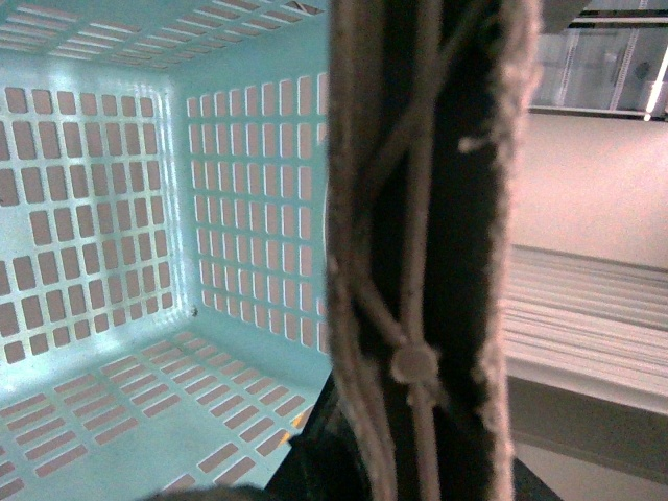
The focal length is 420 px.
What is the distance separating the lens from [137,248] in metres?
0.32

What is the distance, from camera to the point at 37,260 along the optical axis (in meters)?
0.27

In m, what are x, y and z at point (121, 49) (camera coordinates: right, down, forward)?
(-0.126, -0.122, 0.245)

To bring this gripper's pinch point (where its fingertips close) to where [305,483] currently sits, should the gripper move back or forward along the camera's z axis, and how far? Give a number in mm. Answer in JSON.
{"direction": "back", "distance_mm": 47}

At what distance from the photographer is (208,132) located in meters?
0.30

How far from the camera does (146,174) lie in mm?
311

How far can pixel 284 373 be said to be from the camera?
30.6 cm

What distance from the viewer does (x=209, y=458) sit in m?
0.24

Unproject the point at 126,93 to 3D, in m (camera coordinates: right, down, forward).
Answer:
(-0.143, -0.112, 0.286)

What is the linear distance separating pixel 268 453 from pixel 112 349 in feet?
0.51

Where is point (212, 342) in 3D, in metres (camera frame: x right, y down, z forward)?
(-0.099, 0.072, 0.342)

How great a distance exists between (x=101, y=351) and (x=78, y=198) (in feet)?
0.37

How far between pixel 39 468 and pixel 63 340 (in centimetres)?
8.9

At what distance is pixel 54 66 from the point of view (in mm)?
250

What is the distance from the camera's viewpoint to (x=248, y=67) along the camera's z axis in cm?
25.5

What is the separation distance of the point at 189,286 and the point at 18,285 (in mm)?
119

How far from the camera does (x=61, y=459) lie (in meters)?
0.23

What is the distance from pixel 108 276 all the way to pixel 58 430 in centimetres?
10.6

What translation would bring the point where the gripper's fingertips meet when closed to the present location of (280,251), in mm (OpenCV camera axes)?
(-47, -21, 186)

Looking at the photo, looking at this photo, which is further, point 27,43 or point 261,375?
point 261,375

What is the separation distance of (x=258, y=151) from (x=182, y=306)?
0.16m

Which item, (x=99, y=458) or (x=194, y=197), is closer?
(x=99, y=458)

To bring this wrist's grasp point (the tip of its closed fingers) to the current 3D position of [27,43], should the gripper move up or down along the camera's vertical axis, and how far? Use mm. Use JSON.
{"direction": "up", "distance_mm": 132}

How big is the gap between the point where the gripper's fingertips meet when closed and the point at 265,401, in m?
0.20
